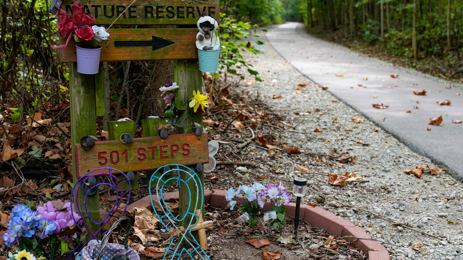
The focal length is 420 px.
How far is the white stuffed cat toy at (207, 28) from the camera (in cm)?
271.7
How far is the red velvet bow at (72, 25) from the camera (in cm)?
234.4
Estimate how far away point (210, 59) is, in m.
2.77
